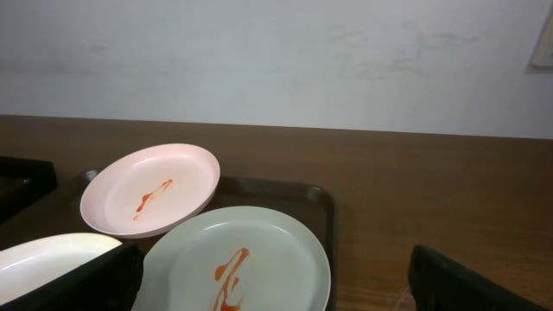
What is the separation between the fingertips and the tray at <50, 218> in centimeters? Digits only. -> 41.8
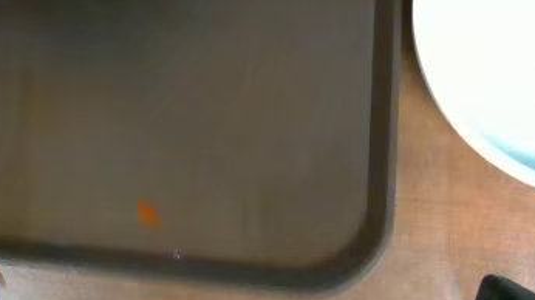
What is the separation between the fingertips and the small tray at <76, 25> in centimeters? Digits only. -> 26.2
